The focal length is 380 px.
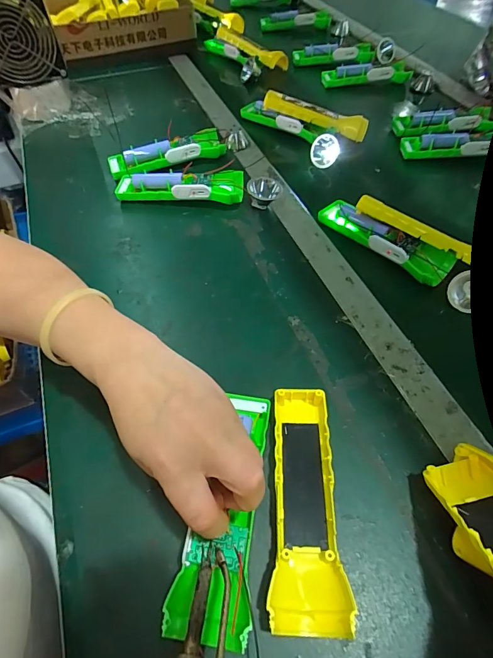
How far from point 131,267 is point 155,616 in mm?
326

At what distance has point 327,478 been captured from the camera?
0.279m

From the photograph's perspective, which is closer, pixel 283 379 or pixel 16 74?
pixel 283 379

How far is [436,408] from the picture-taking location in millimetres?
328

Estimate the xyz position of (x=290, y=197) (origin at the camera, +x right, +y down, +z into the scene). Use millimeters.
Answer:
(59, -175, 503)

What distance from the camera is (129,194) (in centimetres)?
48.3

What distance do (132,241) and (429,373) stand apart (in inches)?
14.10

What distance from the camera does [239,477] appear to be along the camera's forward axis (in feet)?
0.660

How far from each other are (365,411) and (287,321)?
0.116 meters

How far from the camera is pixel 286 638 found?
23.9 centimetres

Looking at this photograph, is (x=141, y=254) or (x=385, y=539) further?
(x=141, y=254)

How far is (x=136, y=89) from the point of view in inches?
27.06

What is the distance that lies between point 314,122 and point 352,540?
0.564m

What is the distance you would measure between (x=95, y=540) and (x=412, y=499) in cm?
23.7

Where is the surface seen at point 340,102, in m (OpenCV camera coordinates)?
(0.186, -0.449, 0.743)

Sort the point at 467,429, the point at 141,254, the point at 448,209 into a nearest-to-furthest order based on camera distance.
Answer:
1. the point at 467,429
2. the point at 141,254
3. the point at 448,209

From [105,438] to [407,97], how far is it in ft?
2.649

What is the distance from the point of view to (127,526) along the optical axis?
278 millimetres

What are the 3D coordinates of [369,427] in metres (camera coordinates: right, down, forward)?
(0.104, 0.084, 0.319)

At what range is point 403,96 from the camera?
732mm

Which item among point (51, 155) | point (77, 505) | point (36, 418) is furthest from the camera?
point (51, 155)

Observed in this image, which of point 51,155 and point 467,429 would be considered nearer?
point 467,429

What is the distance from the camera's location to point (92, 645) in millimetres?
239
